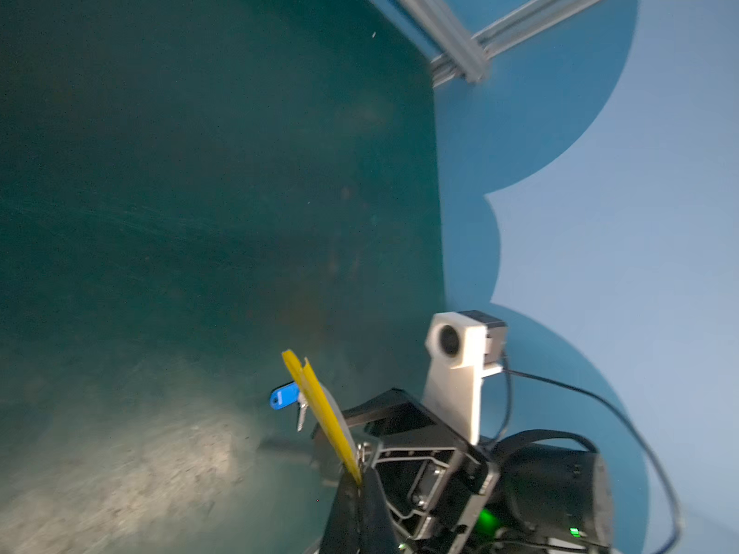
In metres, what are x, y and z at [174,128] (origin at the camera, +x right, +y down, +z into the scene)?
(-0.174, -0.121, 0.281)

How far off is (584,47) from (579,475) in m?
0.634

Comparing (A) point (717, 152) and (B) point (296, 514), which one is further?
(A) point (717, 152)

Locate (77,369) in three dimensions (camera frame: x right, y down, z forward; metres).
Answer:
(-0.214, 0.063, 0.212)

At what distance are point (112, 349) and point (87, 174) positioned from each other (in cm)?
12.3

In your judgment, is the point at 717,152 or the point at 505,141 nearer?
the point at 717,152

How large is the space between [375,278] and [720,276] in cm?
50.5

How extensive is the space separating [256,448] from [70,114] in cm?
31.0

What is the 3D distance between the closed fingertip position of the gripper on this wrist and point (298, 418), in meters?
0.301

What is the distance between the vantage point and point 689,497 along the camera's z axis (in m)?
0.503

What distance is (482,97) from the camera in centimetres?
67.2

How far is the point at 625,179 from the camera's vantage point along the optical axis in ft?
1.786

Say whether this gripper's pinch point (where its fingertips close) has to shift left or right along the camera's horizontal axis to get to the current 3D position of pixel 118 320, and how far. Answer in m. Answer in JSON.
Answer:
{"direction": "left", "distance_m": 0.194}

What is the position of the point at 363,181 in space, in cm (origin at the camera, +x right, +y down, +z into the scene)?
(-1.1, -13.1, 48.4)

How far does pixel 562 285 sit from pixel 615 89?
0.991 feet

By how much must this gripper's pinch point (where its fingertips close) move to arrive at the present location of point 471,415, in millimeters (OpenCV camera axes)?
(76, 32, 125)

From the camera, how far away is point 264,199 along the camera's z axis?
0.347 metres

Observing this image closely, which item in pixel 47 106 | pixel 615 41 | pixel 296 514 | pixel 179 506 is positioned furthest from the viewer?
pixel 615 41

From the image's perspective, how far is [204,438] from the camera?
276mm

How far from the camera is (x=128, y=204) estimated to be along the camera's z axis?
0.248m

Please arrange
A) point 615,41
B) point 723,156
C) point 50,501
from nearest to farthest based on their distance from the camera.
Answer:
point 50,501
point 723,156
point 615,41

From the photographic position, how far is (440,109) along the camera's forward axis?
0.691m

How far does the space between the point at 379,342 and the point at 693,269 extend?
0.487 metres

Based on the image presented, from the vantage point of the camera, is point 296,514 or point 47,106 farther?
point 296,514

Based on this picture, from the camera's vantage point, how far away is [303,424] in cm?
36.5

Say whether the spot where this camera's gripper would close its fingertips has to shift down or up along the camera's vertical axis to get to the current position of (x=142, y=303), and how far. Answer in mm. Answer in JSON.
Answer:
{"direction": "up", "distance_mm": 39}

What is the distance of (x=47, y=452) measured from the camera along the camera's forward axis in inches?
7.67
